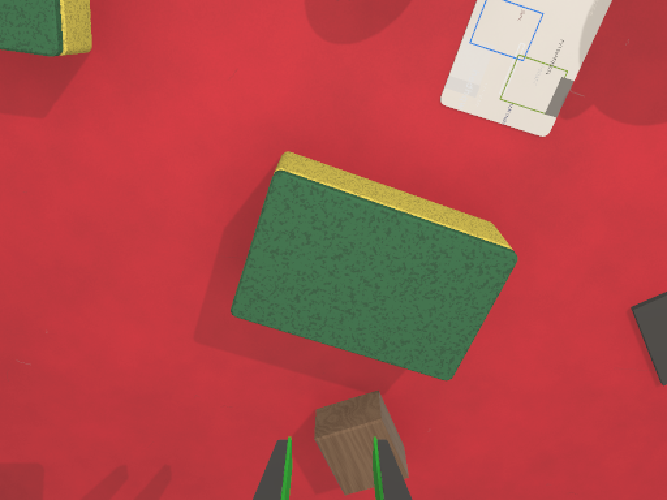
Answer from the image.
Judging from the image, how far is the card at (521, 60) from the block at (354, 438)? I need it in inches. No need to be exact. Tell me briefly. Answer: Around 8 inches.
Figure out whether the block at (354, 438) or the sponge at (370, 268) is nearer the camera. Tell me briefly. Answer: The sponge sits closer.
camera to the card at (521, 60) distance pls
I need it in inches. No need to be exact. Tell me briefly. Answer: 9 inches.
Between the surface at (440, 318) and the surface at (123, 9), what's the distance? I need it in inches. No need to be exact. Tell me briefly. Answer: ~8 inches
